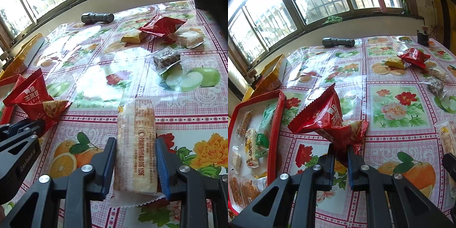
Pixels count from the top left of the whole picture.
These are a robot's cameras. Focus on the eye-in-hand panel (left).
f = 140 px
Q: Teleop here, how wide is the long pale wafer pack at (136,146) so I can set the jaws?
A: It measures about 2.9 cm.
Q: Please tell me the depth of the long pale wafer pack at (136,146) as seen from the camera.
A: I'd say 10.7 cm.
